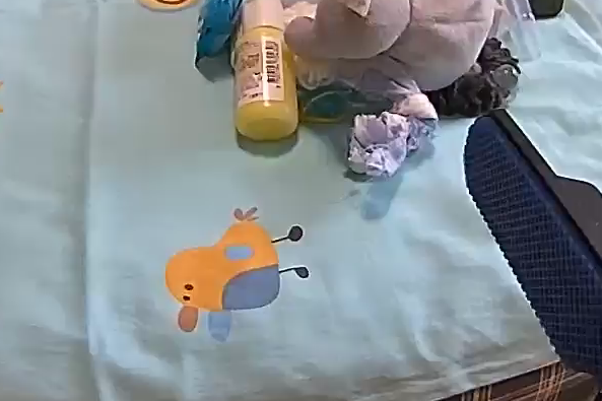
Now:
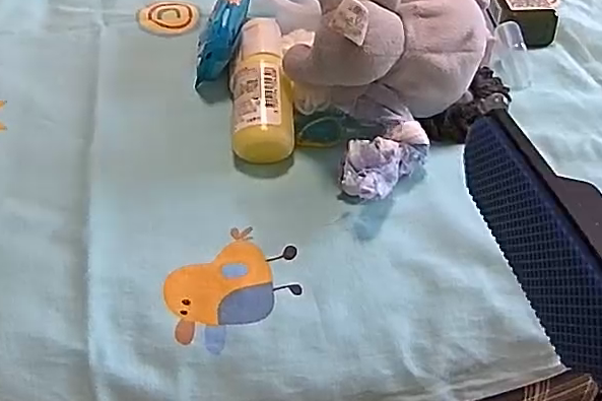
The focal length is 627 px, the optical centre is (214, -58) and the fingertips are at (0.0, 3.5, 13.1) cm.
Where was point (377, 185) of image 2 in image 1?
[384, 162]
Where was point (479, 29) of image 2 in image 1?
out of view
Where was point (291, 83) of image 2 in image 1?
[294, 57]
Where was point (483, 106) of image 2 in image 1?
[492, 79]
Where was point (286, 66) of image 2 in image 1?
[289, 39]
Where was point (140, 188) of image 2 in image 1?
[140, 167]
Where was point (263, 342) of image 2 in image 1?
[270, 327]
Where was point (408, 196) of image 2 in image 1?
[417, 172]
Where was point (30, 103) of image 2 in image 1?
[27, 82]
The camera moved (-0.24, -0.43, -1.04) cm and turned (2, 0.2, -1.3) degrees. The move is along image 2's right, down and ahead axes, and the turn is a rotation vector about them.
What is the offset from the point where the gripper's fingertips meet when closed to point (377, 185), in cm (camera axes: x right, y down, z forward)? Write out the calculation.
Match in image 1: (384, 162)
Lens distortion: too large to triangulate
Depth ≈ 27.9 cm
Right of the camera ≈ 7.9 cm
Down from the camera ≈ 11.7 cm
Offset = (right, down, depth) - fingertips = (7.9, 11.7, 27.9) - (0.0, 3.5, 13.1) = (7.9, 8.2, 14.8) cm
Is that point where the fingertips would close? no
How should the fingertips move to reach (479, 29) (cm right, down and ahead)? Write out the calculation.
Match in image 1: out of view, so can't triangulate
Depth ≈ 31.3 cm
Right of the camera ≈ 14.2 cm
Down from the camera ≈ 4.7 cm
Offset = (right, down, depth) - fingertips = (14.2, 4.7, 31.3) - (0.0, 3.5, 13.1) = (14.2, 1.2, 18.2) cm
Is that point where the fingertips would close? no
